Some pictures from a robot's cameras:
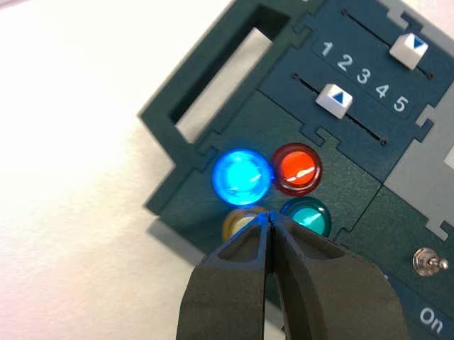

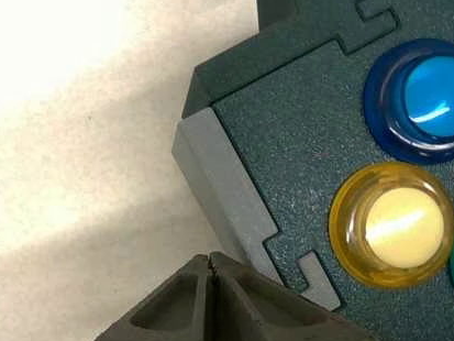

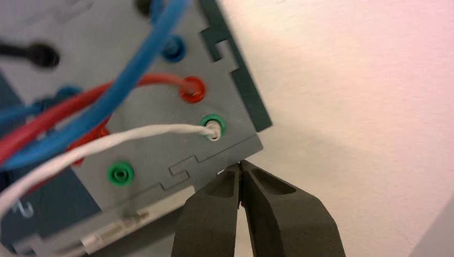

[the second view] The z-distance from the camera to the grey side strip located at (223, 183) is 12.5 centimeters.
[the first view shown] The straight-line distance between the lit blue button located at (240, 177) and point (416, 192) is 11.6 centimeters.
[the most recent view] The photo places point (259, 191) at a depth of 9.1 centimeters.
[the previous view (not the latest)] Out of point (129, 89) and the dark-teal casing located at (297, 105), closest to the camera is the dark-teal casing located at (297, 105).
